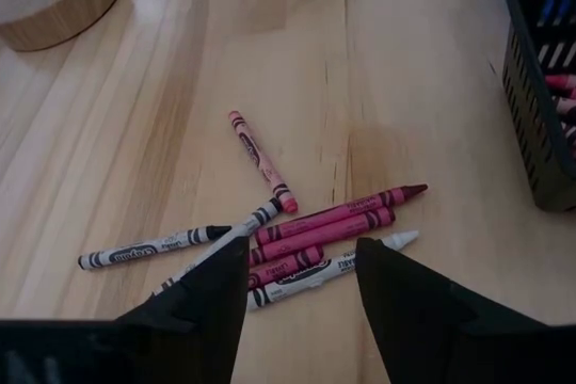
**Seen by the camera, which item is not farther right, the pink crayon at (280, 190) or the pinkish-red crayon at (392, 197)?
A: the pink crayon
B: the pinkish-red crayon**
A

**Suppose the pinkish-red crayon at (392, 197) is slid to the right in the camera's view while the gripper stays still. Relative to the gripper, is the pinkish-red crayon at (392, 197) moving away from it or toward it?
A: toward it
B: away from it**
B

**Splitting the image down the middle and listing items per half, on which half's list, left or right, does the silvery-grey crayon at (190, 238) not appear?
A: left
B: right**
B

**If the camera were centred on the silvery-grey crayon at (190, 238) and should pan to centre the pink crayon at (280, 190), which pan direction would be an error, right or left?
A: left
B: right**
A

